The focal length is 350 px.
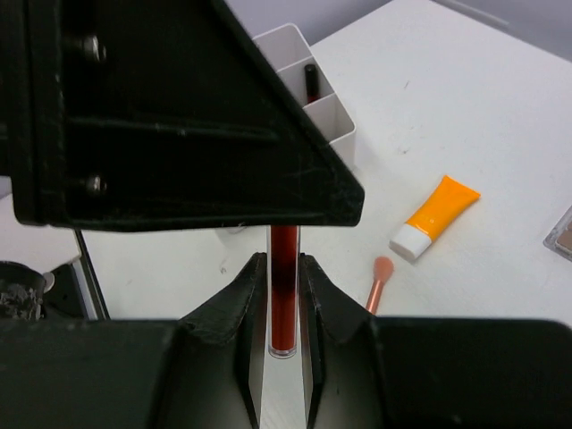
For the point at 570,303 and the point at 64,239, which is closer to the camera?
the point at 570,303

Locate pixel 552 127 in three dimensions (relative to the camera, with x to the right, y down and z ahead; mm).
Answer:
(336, -107, 434)

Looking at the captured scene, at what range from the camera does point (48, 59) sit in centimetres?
7.0

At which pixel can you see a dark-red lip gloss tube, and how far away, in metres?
[285,295], 0.141 metres

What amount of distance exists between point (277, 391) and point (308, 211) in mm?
281

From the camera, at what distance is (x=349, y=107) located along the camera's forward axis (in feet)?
1.69

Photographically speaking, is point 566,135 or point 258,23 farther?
point 258,23

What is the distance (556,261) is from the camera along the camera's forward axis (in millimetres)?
347

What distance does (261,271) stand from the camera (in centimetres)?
11.9

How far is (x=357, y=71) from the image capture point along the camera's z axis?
55.5 cm

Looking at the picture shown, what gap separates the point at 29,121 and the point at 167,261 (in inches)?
14.75

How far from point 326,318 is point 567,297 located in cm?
36.3

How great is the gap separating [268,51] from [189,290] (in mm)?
303

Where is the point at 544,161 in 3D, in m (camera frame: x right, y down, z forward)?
(0.309, -0.061, 0.410)

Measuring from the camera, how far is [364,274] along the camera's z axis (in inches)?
14.78

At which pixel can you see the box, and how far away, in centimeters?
[308, 89], 43.5 centimeters

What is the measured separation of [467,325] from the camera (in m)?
0.03

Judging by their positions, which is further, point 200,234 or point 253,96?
point 200,234

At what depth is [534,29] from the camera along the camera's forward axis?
1.751 ft
